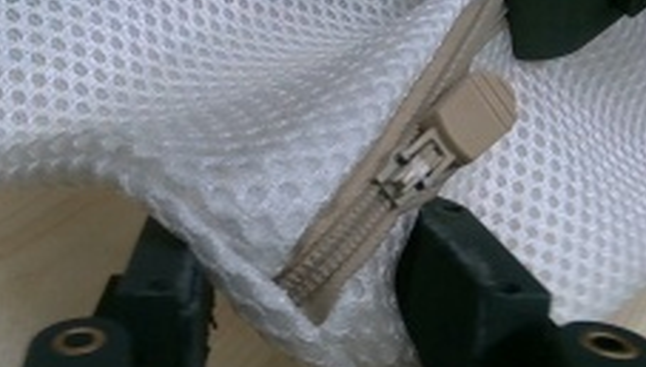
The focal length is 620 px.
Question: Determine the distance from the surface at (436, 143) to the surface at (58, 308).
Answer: About 9.1 cm

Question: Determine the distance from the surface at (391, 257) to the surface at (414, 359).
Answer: About 1.6 cm

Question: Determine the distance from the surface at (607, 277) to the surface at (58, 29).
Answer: About 11.9 cm

